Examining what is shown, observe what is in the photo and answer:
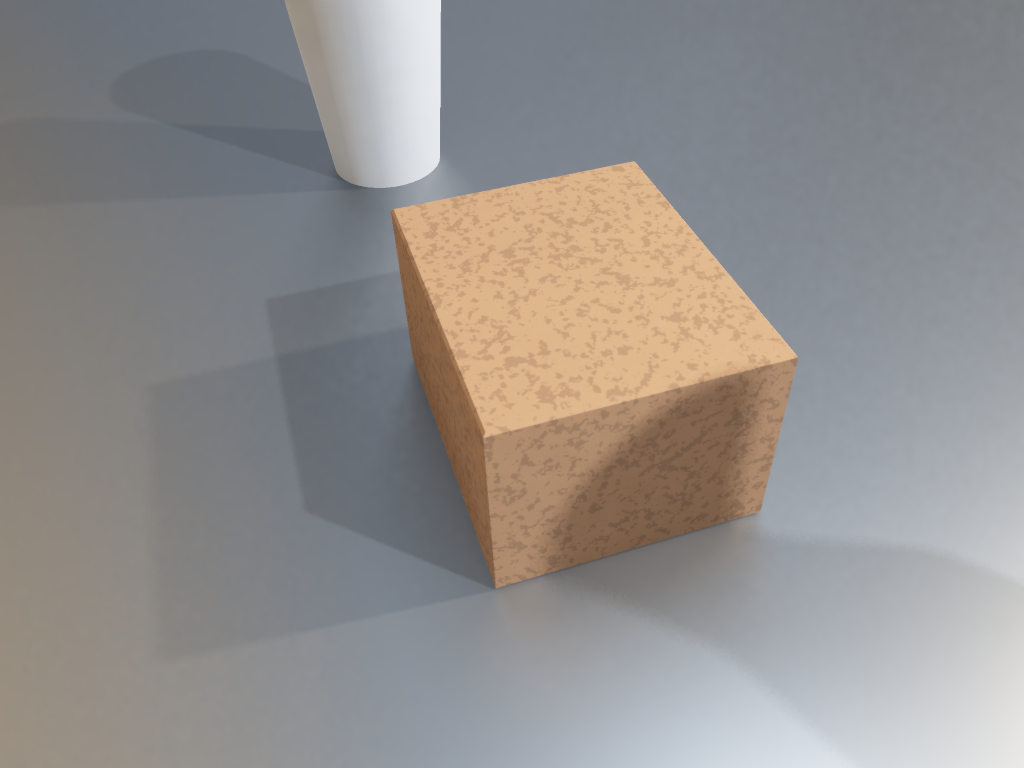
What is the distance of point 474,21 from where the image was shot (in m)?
0.524

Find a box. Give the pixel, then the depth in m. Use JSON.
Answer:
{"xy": [587, 367], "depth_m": 0.216}

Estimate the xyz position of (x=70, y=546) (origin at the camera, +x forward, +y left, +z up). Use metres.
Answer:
(0.258, 0.127, -0.047)

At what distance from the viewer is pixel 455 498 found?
0.266 metres

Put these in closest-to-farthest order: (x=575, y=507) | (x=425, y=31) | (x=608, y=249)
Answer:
(x=575, y=507) < (x=608, y=249) < (x=425, y=31)

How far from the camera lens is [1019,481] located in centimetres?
26.3

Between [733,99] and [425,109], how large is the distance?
161 mm

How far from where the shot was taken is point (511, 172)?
0.400 metres

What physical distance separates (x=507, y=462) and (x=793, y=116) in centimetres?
29.4

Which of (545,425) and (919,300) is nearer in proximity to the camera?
(545,425)

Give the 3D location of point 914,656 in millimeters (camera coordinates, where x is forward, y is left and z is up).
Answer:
(224, -100, -68)

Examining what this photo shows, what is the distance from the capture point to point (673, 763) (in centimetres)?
20.7

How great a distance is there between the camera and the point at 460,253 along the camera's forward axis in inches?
9.91

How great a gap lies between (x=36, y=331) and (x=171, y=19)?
0.293 metres

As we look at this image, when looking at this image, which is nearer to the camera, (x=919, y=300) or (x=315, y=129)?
(x=919, y=300)

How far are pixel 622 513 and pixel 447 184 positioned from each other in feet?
0.677

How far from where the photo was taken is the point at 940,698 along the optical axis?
216 mm

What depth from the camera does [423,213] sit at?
26.7 centimetres
